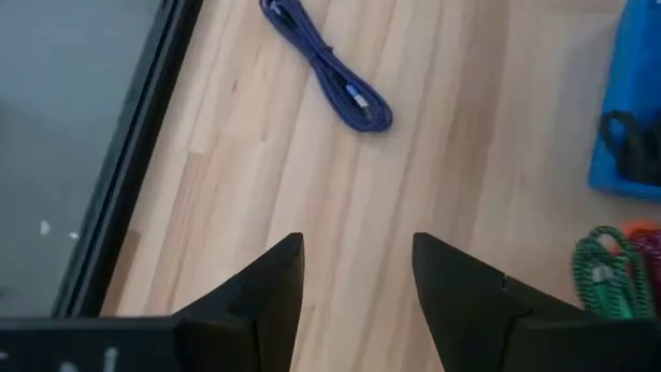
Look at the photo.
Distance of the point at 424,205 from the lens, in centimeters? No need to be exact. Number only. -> 24
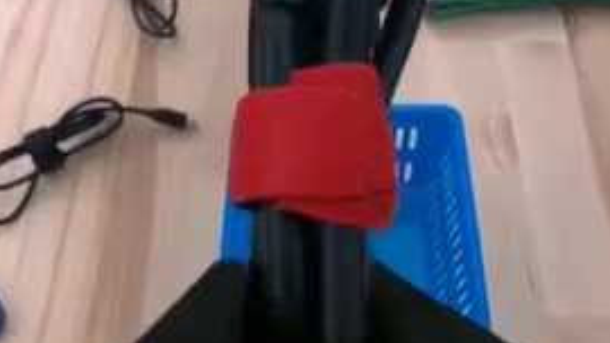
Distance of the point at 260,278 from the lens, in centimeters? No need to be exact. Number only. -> 9
